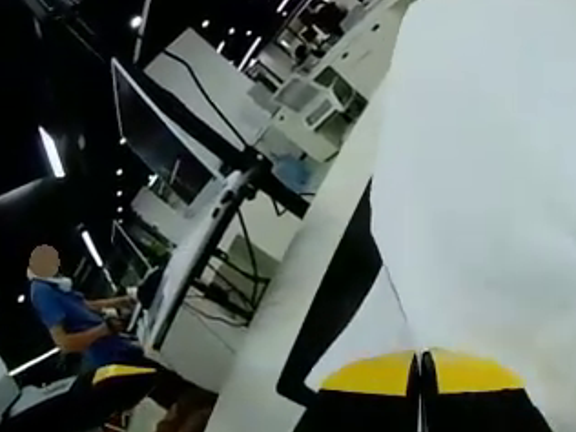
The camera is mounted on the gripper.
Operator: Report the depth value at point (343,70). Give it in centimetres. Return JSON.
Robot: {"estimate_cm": 278.4}
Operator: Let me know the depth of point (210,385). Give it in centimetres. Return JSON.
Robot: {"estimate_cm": 172.4}
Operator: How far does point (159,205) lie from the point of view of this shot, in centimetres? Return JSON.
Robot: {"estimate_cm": 583.1}
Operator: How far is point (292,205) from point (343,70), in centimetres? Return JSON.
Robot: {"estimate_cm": 236.9}
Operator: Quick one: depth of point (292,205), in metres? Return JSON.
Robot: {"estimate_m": 0.715}
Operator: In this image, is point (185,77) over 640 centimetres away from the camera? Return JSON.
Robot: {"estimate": false}
